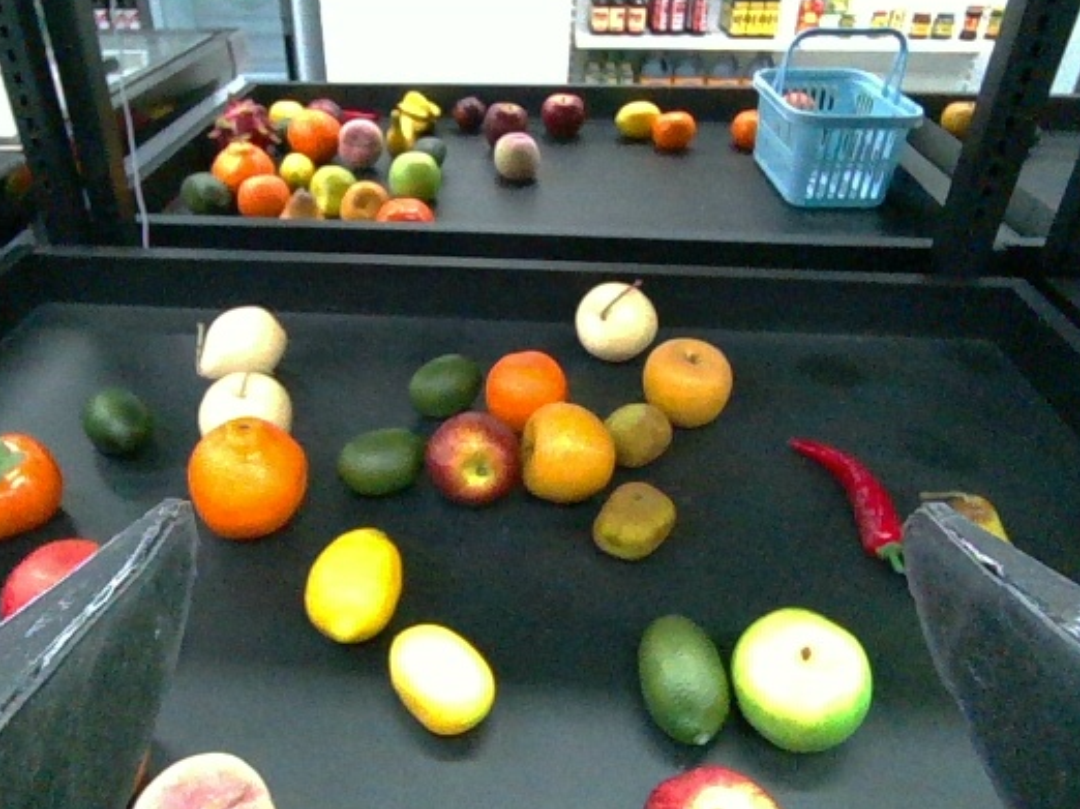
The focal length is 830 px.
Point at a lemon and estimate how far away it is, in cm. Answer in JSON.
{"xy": [354, 582], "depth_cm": 58.0}
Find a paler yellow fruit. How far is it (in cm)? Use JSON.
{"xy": [439, 679], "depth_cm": 52.8}
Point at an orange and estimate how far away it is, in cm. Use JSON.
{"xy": [245, 476], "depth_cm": 65.1}
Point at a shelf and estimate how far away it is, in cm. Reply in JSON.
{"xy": [1056, 423], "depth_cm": 81.6}
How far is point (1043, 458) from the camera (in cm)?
77.3
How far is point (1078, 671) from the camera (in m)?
0.074
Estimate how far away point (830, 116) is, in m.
1.286
